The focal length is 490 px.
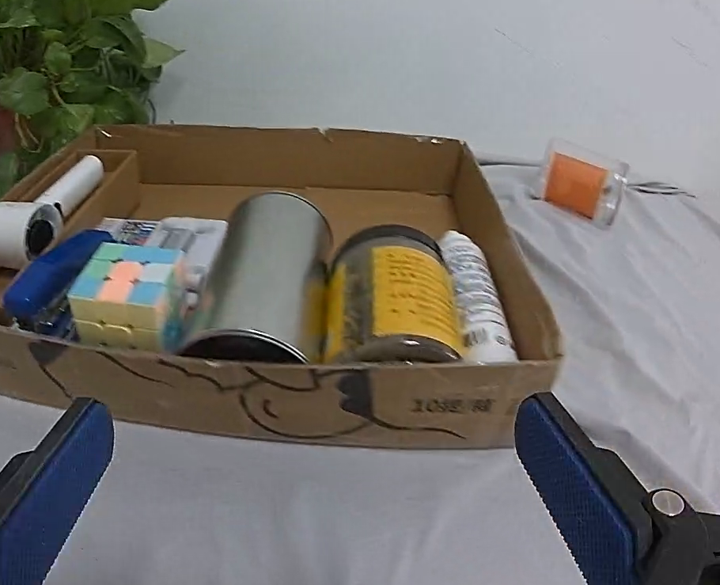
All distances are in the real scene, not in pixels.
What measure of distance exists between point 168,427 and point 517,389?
237mm

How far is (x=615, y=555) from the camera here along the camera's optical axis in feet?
0.22

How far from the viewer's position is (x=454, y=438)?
0.32m

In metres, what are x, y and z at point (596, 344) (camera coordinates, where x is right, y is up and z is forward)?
(0.226, -0.052, 0.423)

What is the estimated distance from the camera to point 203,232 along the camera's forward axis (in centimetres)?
42.1

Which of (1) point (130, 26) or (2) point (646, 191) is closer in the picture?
(1) point (130, 26)

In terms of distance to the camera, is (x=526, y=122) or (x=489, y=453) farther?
(x=526, y=122)

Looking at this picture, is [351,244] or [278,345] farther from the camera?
[351,244]

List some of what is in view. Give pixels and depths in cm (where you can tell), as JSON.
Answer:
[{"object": "white bottle", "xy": [478, 297], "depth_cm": 36.2}, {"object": "metal can", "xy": [268, 269], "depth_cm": 33.3}, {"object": "yellow-labelled jar", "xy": [395, 297], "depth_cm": 32.3}, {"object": "orange-filled clear box", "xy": [581, 186]}]

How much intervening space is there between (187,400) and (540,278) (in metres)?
0.37

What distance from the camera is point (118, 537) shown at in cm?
24.6

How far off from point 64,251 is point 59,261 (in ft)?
0.05

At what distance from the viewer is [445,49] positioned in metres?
0.62

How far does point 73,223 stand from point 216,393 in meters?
0.24

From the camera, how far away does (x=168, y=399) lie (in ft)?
0.97

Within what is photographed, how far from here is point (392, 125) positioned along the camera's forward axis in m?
0.70

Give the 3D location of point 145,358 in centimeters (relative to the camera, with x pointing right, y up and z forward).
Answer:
(-12.9, -4.2, 27.4)

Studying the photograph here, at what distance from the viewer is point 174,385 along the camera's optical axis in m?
0.29
